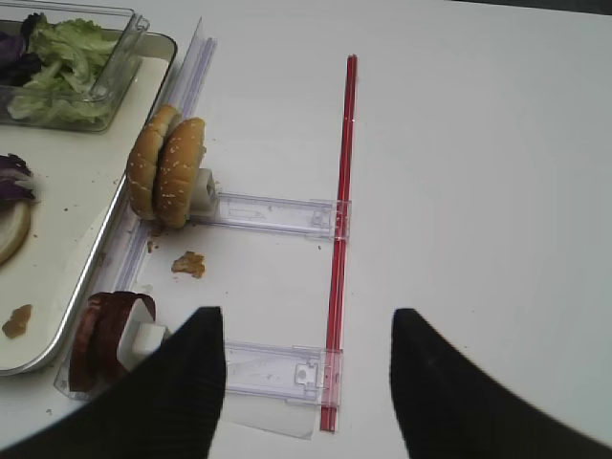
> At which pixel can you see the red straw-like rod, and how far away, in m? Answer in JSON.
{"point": [338, 229], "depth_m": 0.391}
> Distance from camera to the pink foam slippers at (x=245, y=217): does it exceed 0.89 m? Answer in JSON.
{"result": null}
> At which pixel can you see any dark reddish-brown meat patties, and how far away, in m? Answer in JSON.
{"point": [103, 330], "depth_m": 0.278}
